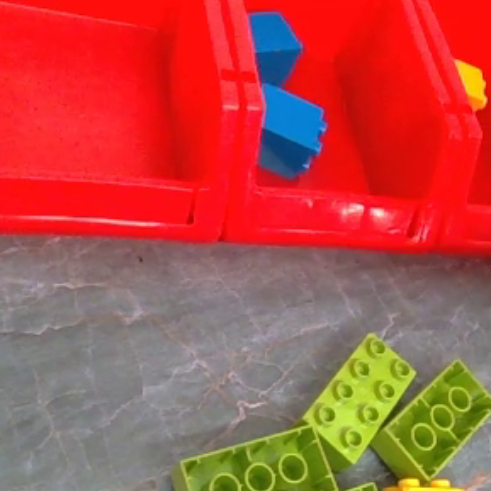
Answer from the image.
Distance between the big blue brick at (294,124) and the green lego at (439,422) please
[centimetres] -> approximately 17.5 cm
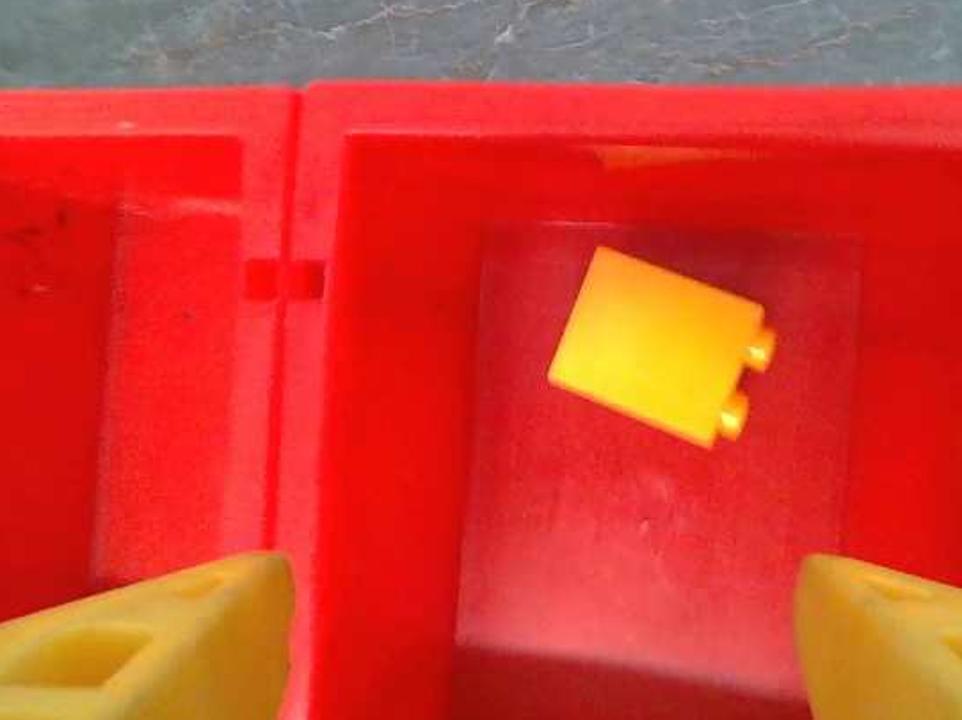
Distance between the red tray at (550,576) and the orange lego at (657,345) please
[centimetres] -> approximately 7.6 cm
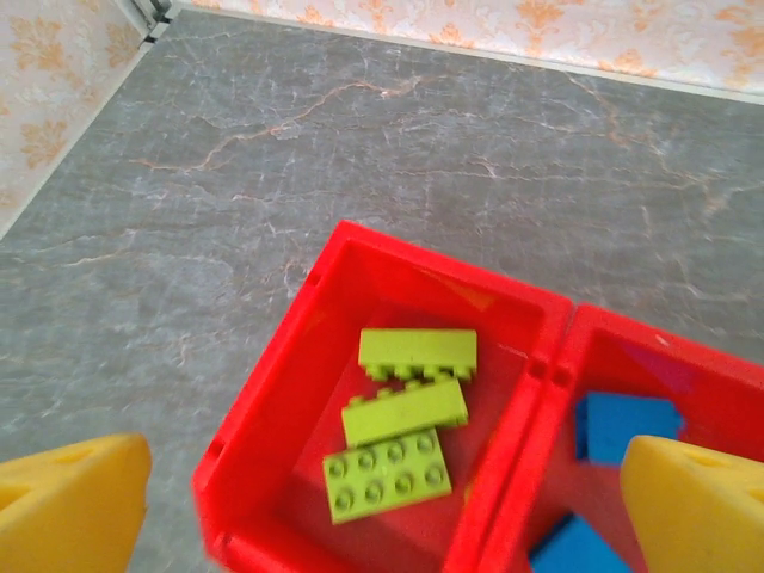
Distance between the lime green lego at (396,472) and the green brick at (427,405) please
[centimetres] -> approximately 3.9 cm
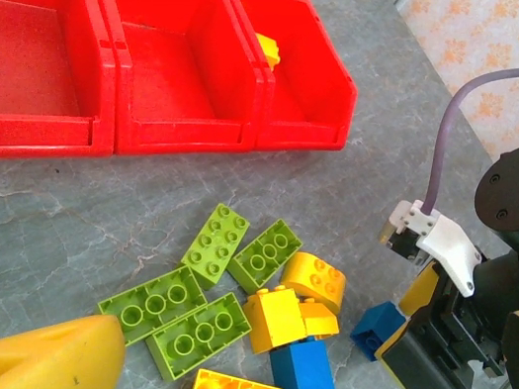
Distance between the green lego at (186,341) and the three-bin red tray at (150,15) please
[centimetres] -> approximately 31.3 cm
